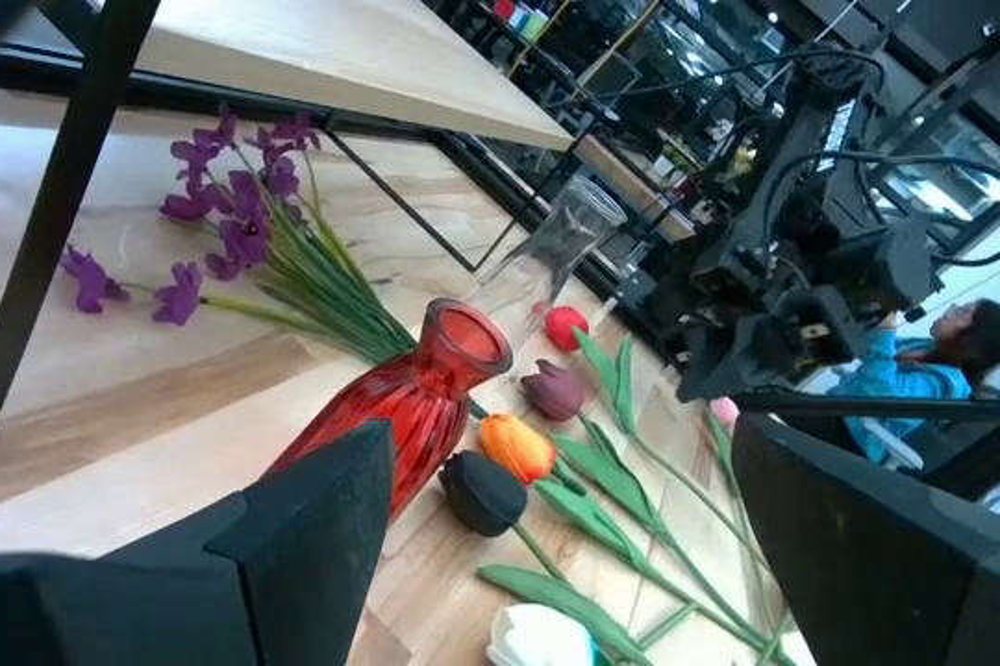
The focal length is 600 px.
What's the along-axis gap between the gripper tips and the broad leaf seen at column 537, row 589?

14.1 centimetres

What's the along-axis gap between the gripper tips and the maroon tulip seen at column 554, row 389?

28.9 centimetres

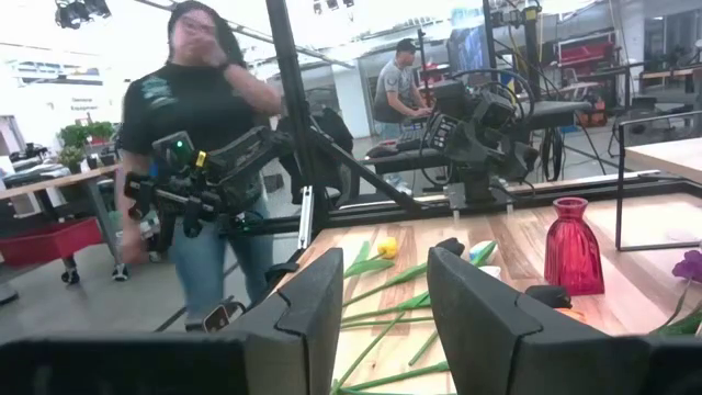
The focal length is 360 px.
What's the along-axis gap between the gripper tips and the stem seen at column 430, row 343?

21.5 centimetres

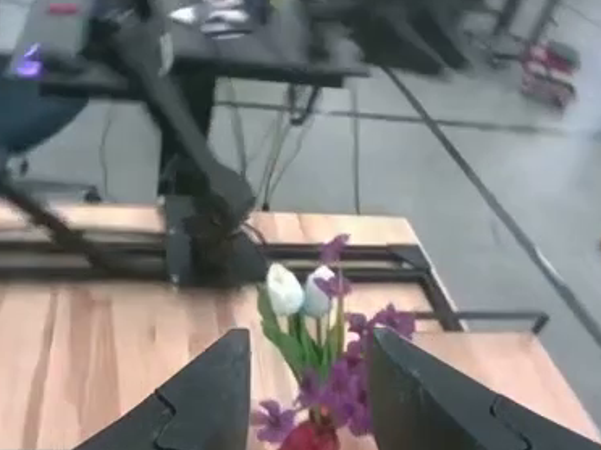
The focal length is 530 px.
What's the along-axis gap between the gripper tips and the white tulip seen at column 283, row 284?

31.1 centimetres

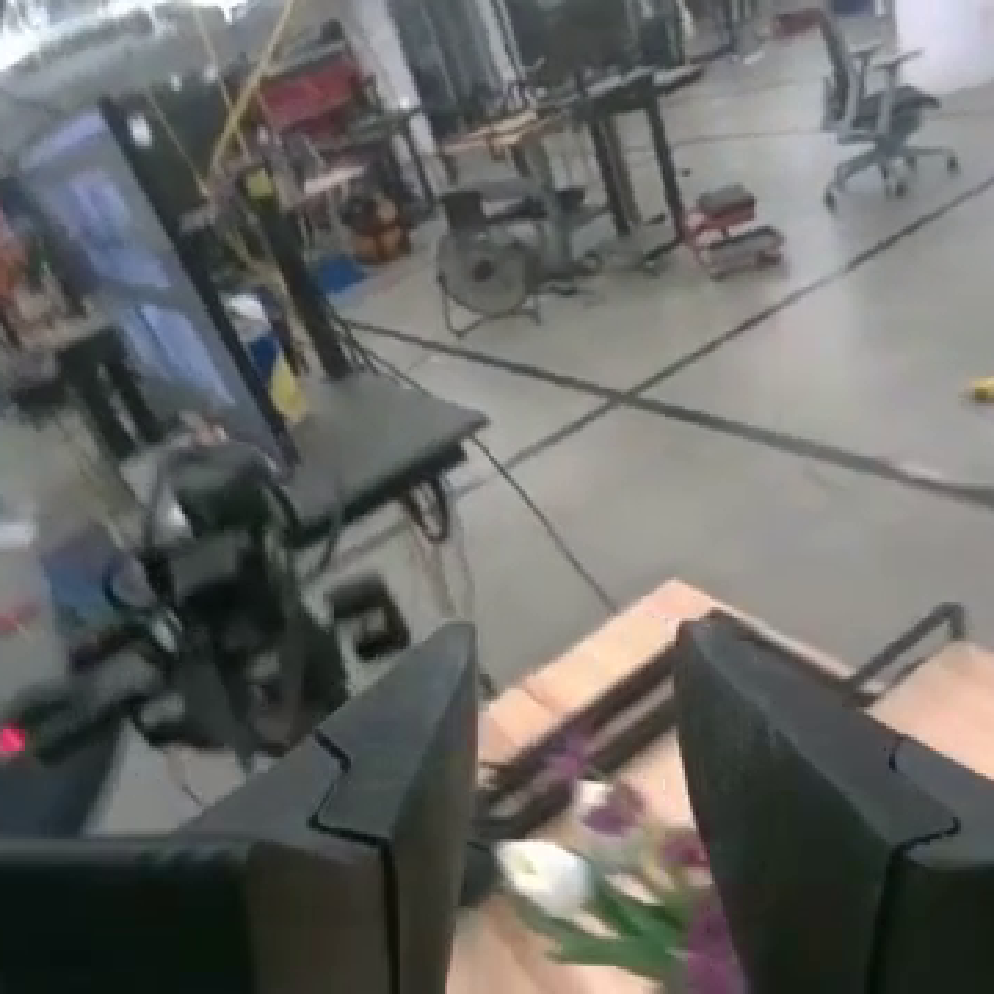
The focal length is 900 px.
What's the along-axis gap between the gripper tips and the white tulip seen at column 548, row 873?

23.9 centimetres

